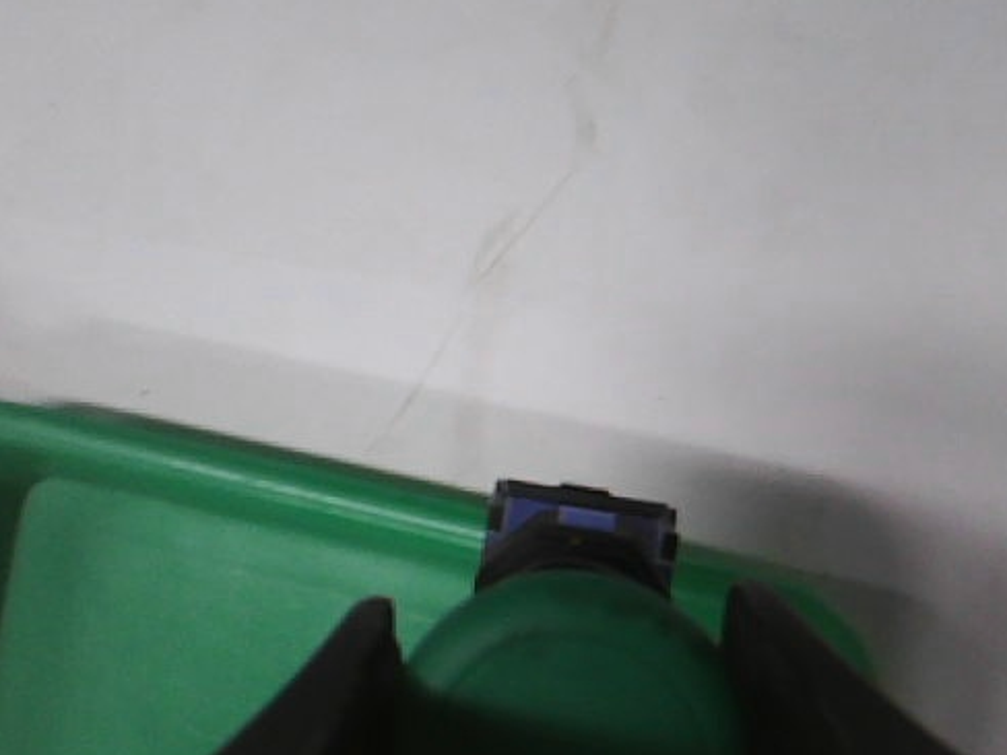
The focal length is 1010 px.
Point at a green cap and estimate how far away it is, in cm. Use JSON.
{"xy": [568, 747], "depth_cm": 9.3}
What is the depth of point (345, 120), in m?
0.28
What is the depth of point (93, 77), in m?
0.29
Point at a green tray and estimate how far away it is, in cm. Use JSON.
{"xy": [211, 479], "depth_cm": 25.2}
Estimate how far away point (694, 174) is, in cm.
26.6
